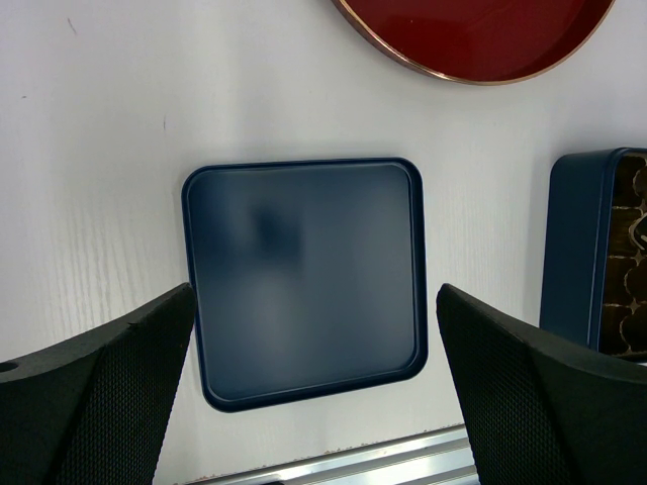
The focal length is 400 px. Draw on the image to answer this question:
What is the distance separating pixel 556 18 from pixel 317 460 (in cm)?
43.3

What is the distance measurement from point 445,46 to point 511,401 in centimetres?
30.4

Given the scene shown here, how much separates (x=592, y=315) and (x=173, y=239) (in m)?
0.340

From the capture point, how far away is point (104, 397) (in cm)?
8.7

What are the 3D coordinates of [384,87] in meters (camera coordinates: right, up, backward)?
(0.048, 0.125, -0.314)

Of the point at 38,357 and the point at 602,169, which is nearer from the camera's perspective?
the point at 38,357

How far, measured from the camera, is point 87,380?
81 millimetres

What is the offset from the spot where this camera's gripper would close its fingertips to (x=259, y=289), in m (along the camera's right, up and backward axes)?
(-0.046, -0.016, -0.154)

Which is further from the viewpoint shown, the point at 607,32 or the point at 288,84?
the point at 607,32

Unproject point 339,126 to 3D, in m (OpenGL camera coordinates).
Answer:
(0.011, 0.091, -0.308)

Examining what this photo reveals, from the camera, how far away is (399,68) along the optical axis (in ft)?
1.036

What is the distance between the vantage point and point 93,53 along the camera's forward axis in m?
0.260

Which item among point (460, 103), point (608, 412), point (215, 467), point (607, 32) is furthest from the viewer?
point (607, 32)

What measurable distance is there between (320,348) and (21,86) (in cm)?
27.5

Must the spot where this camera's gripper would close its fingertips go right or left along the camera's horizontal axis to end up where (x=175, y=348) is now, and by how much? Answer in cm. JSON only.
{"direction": "left", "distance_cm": 4.6}

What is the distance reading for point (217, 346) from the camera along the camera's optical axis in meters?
0.299

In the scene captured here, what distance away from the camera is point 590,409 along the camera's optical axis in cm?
6.7

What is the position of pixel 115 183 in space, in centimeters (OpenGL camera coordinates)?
(-14.4, 4.2, -27.1)

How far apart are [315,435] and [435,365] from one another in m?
0.120

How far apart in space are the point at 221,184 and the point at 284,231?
0.058m

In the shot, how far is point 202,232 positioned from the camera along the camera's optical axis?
0.288 meters

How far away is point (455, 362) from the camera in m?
0.131

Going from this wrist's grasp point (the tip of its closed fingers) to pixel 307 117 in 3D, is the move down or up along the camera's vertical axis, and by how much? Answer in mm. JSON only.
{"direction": "up", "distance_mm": 115}

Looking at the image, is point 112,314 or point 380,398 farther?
point 380,398

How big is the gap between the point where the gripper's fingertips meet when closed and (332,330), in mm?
181

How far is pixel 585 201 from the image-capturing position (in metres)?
0.328

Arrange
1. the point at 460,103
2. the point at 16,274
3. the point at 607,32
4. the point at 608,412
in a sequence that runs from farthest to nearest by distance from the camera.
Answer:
the point at 607,32 > the point at 460,103 > the point at 16,274 > the point at 608,412
